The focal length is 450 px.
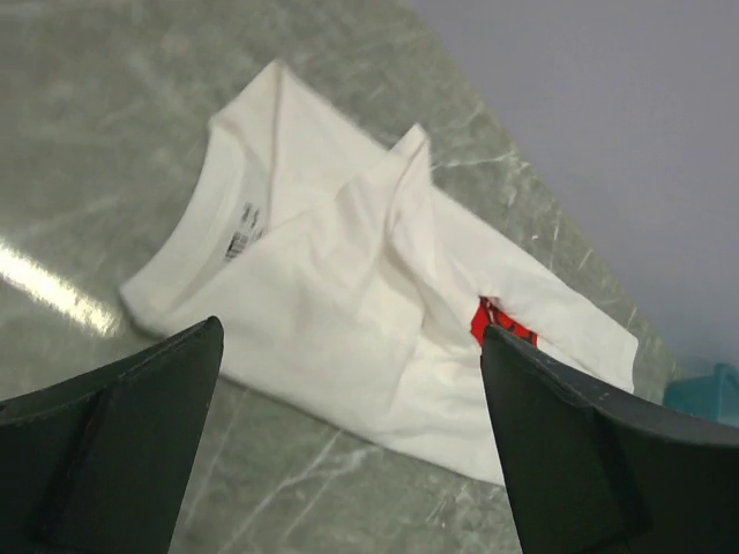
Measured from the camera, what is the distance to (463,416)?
0.447 m

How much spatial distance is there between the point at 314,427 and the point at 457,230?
9.91 inches

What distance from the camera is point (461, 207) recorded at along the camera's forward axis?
0.489m

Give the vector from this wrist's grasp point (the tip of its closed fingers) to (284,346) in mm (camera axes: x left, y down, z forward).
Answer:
(57, 33, 195)

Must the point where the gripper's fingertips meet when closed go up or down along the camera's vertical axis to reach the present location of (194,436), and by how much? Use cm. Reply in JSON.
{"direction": "down", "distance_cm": 2.7}

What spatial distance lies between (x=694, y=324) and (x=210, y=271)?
0.747 m

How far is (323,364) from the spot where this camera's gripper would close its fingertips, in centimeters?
22.0

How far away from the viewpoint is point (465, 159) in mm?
521

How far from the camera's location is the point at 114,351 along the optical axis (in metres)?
0.279

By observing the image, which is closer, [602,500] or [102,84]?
[602,500]

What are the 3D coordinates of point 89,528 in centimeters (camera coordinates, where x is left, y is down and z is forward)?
(5.0, 4.5, 8.1)

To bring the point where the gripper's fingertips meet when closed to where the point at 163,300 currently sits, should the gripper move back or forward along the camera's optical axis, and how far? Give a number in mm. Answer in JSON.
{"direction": "forward", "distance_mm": 150}

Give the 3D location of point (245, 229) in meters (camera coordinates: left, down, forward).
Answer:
(0.092, -0.038, 0.341)

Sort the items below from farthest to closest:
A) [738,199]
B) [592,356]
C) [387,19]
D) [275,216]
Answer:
[592,356] → [738,199] → [387,19] → [275,216]

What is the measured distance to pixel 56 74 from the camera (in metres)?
0.283

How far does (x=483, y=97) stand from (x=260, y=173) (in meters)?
0.341

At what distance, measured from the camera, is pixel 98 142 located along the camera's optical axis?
11.49 inches

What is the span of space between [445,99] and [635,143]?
23.2 centimetres

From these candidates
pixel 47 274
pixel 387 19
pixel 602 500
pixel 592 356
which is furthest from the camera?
pixel 592 356

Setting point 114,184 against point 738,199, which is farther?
point 738,199

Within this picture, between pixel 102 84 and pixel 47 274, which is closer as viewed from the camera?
pixel 47 274

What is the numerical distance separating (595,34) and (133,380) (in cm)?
53.6

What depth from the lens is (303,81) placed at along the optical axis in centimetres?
39.9

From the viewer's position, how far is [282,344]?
0.343m

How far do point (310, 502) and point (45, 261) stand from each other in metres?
0.244

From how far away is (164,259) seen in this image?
0.997 feet

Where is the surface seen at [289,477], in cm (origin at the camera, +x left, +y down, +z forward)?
(5.8, 14.6, 33.3)
